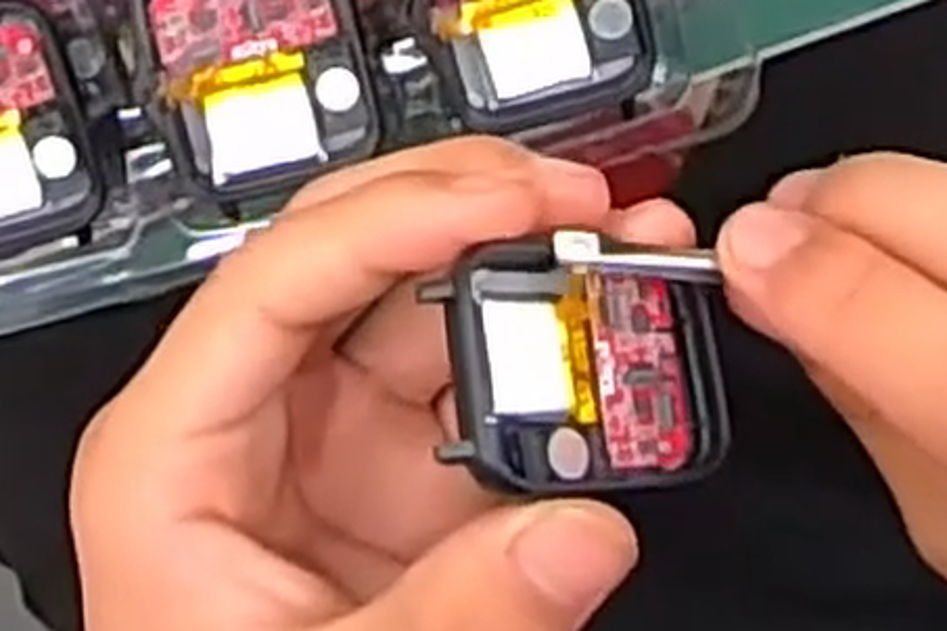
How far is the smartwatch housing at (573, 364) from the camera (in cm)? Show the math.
Opposite edges: (418, 287), (717, 287)
Real span ≈ 4.4 cm
Apparent span = 717 − 418 = 299 px
Focal length ≈ 1520 px
Depth = focal length × real span / apparent span = 1520 × 4.4 / 299 = 22.4 cm
